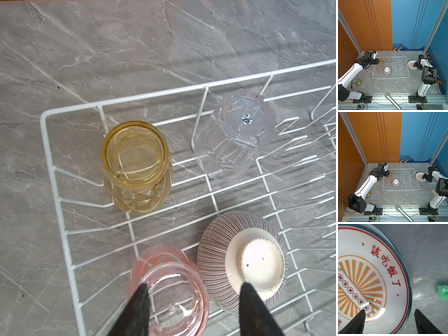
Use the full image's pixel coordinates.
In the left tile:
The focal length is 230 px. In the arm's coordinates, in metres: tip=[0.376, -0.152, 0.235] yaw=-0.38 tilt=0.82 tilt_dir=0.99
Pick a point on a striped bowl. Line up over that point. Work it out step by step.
Striped bowl: at (243, 262)
Spot straight below the gripper: (165, 274)
Gap right in the image: about 0.082 m
Gap up in the image: about 0.006 m
Image right, in the arm's axes = (cos(yaw), sin(yaw)) = (cos(-0.38), sin(-0.38)) = (0.929, -0.371)
Image up, in the arm's axes = (-sin(yaw), cos(yaw)) = (0.371, 0.929)
Move = gap right * image right + gap up * image up = 0.082 * (0.929, -0.371) + 0.006 * (0.371, 0.929) = (0.078, -0.025) m
New position = tip + move = (0.376, -0.152) + (0.078, -0.025) = (0.454, -0.177) m
Distance to move = sqrt(0.078^2 + (-0.025)^2) = 0.082 m
Lined up before moving (within 0.02 m)? 0.082 >= 0.02, so no
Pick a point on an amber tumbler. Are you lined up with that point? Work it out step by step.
Amber tumbler: at (134, 165)
Spot straight below the gripper: (165, 274)
Gap right in the image: about -0.031 m
Gap up in the image: about 0.086 m
Image right, in the arm's axes = (cos(yaw), sin(yaw)) = (cos(-0.38), sin(-0.38)) = (0.929, -0.371)
Image up, in the arm's axes = (-sin(yaw), cos(yaw)) = (0.371, 0.929)
Move = gap right * image right + gap up * image up = -0.031 * (0.929, -0.371) + 0.086 * (0.371, 0.929) = (0.003, 0.091) m
New position = tip + move = (0.376, -0.152) + (0.003, 0.091) = (0.379, -0.061) m
Distance to move = sqrt(0.003^2 + 0.091^2) = 0.091 m
Lined up (within 0.02 m)? 0.091 >= 0.02, so no
